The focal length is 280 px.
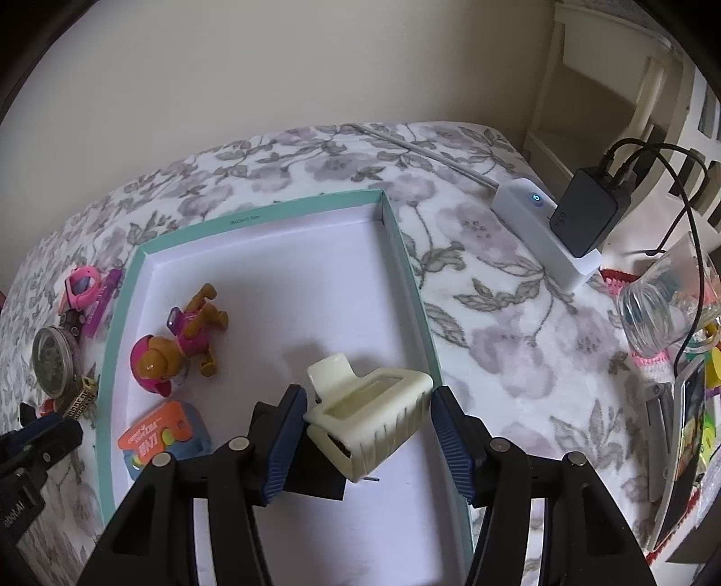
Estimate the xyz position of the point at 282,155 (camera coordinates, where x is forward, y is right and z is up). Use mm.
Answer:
(288, -102, 199)

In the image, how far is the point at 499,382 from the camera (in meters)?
0.16

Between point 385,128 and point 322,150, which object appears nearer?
point 322,150

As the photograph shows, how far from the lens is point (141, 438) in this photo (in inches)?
4.68

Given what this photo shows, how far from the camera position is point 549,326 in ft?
0.58

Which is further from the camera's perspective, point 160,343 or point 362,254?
point 362,254

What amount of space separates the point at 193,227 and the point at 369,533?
0.26m

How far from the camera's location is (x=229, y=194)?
256mm

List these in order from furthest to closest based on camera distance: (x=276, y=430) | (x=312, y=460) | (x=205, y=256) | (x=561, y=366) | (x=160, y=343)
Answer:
(x=205, y=256) > (x=561, y=366) > (x=160, y=343) > (x=312, y=460) > (x=276, y=430)

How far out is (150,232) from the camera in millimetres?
238

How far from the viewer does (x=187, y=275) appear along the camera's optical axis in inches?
7.99

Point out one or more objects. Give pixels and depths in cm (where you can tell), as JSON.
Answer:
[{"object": "white power strip", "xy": [540, 225], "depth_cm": 19.0}, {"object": "glass jar", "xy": [662, 306]}, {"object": "pink toy pup", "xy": [175, 347], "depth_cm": 14.4}, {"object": "teal-rimmed white tray", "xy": [271, 211], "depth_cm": 20.0}, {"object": "black adapter", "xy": [590, 216], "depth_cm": 13.9}, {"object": "phone", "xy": [680, 450]}]

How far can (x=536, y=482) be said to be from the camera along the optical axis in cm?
6.1

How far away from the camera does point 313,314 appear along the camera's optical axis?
0.18m

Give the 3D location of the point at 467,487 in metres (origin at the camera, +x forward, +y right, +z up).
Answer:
(0.068, 0.031, -0.051)

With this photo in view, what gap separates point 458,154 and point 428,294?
0.714ft

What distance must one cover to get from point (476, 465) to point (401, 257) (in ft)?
0.45

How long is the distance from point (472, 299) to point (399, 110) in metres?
0.33
